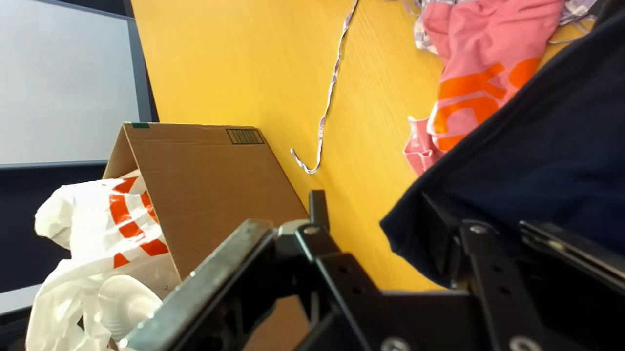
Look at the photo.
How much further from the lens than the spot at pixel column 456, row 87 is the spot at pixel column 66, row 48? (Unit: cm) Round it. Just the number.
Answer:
196
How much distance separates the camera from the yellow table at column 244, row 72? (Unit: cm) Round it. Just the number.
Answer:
76
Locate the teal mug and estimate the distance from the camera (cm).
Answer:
Teal mug not found.
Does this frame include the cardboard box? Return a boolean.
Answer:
True
